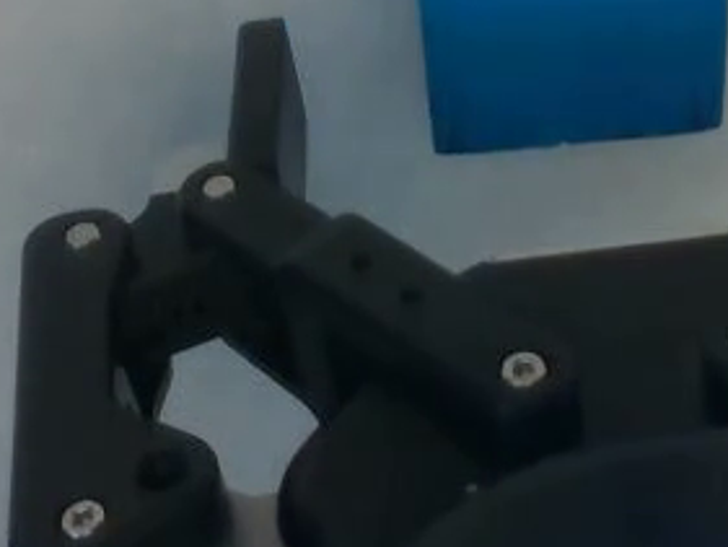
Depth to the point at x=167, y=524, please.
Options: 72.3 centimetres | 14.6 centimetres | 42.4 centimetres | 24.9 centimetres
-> 14.6 centimetres
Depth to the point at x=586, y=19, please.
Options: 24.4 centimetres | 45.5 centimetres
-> 24.4 centimetres
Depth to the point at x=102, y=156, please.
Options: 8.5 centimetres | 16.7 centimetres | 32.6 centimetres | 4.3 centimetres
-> 32.6 centimetres
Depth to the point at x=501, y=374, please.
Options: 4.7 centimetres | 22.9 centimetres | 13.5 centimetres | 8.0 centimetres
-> 13.5 centimetres
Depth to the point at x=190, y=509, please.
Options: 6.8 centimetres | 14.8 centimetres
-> 14.8 centimetres
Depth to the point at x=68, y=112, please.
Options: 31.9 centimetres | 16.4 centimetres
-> 31.9 centimetres
